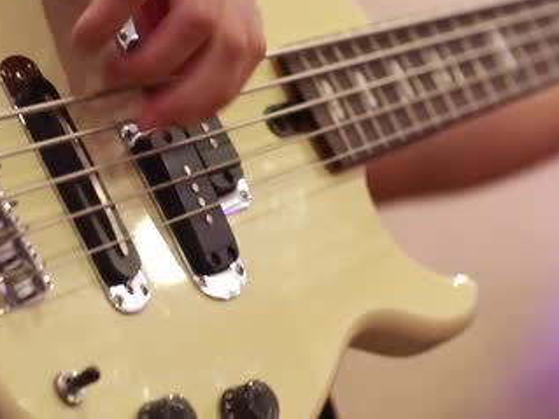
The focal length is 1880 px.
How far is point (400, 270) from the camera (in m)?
1.149
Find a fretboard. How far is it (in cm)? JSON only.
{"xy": [498, 53], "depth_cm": 136.2}
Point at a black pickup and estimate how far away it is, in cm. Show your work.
Pixel: (69, 163)
Edges: (13, 56), (127, 283)
Span in the image = sqrt((127 - 13)^2 + (283 - 56)^2) = 254 px
Real span ≈ 13.0 cm
Distance from the camera = focal length * real span / span in the image = 1880 * 13.0 / 254 = 96.2 cm
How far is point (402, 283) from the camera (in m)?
1.143
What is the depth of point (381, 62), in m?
1.233
